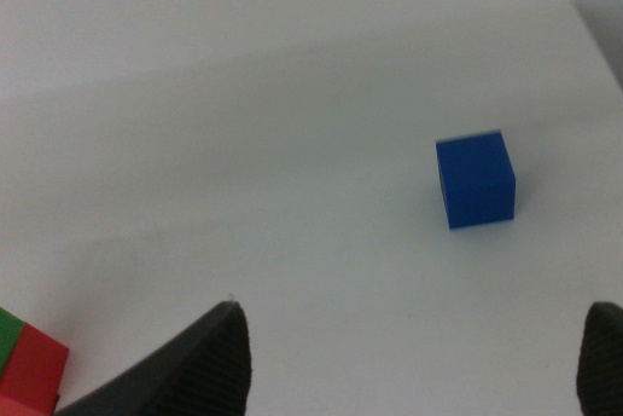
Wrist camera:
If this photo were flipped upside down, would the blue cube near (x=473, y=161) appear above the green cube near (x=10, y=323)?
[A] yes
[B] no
B
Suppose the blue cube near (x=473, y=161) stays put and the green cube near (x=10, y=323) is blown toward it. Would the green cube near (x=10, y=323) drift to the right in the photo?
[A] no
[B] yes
B
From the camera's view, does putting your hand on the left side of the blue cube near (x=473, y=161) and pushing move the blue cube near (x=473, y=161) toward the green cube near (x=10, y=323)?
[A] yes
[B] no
B
